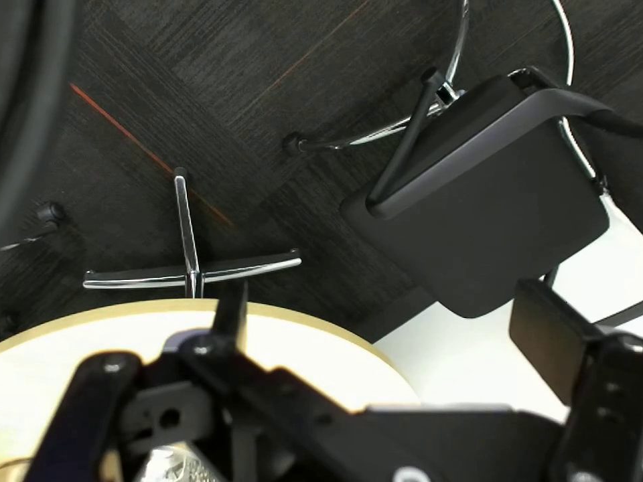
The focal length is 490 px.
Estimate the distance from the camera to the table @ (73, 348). Estimated at 0.64m.
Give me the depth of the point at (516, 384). I'd estimate 1.35m.
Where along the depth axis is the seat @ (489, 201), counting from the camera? Estimated at 0.99m.
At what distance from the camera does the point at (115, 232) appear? 1.38m, roughly.
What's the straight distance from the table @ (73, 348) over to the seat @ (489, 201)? About 0.78m apart.
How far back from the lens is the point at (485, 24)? Estimated at 1.28m.
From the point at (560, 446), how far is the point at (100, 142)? My estimate is 1.33m.
